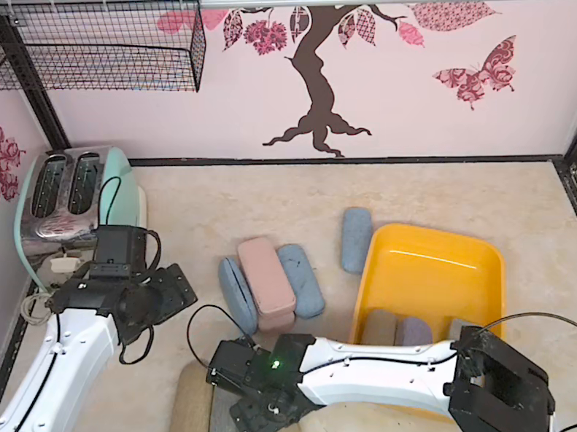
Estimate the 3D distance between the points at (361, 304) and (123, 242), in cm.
43.6
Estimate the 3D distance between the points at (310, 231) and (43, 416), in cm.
71.0
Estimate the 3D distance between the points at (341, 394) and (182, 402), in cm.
37.4
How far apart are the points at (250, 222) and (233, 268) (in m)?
0.17
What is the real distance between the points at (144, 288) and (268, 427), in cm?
26.4
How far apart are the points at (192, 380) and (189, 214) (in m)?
0.39
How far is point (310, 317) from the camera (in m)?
0.97
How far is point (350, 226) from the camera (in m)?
1.08
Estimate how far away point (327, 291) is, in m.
1.02
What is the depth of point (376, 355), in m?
0.56
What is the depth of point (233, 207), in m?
1.16
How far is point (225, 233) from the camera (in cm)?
111.1
